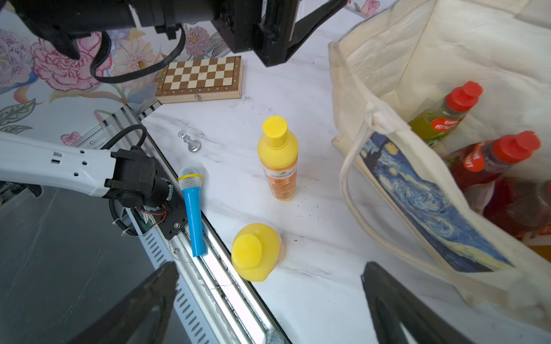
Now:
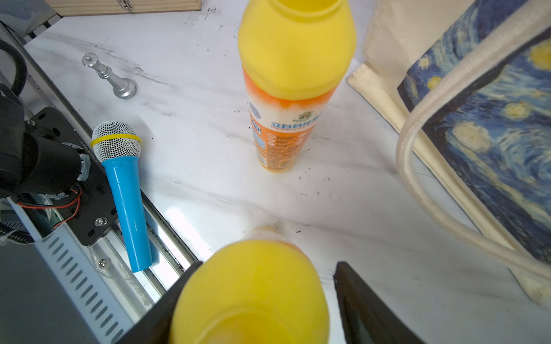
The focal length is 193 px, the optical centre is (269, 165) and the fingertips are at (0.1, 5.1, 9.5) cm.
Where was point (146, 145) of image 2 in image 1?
[204, 180]
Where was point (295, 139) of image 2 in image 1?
[284, 181]
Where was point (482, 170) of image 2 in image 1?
[399, 202]
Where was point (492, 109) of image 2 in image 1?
[386, 169]
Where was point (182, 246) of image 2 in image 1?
[221, 245]
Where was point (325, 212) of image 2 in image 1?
[314, 228]
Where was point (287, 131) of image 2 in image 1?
[278, 178]
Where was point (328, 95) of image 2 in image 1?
[292, 165]
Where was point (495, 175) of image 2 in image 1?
[403, 205]
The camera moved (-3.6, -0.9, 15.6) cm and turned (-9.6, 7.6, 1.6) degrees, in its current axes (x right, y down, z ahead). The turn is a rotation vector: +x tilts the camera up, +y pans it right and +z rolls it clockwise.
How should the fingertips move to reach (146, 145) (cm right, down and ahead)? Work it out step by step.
In image 1: (204, 180)
Lens distortion: small
Without the rotation = (204, 180) rotated by (9.6, -7.6, -1.6) degrees = (174, 150)
Shift in x = 174 - 146 = 28 px
Pixels from centre = 174 - 269 = -95 px
Depth = (focal length * move right - pixels from centre * move ahead) / shift = (193 * (-3.6) - (-95) * 15.6) / 28 = (-694.8 - (-1482)) / 28 = 787.2 / 28 = 28.1 cm
Right of the camera ≈ -17.9 cm
Down from the camera ≈ -2.6 cm
Offset = (right, down, depth) - fingertips = (-17.9, -2.6, 28.1) - (0.1, 5.1, 9.5) = (-18.0, -7.7, 18.6) cm
Would the fingertips close on that exact spot? no
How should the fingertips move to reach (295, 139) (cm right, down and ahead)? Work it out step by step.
In image 1: (284, 181)
Lens distortion: small
Without the rotation = (284, 181) rotated by (9.6, -7.6, -1.6) degrees = (258, 148)
Shift in x = 258 - 295 = -37 px
Pixels from centre = 258 - 269 = -11 px
Depth = (focal length * move right - pixels from centre * move ahead) / shift = (193 * (-3.6) - (-11) * 15.6) / (-37) = (-694.8 - (-171.6)) / (-37) = -523.2 / (-37) = 14.1 cm
Right of the camera ≈ 1.9 cm
Down from the camera ≈ -1.7 cm
Offset = (right, down, depth) - fingertips = (1.9, -1.7, 14.1) - (0.1, 5.1, 9.5) = (1.8, -6.8, 4.6) cm
Would the fingertips close on that exact spot? no
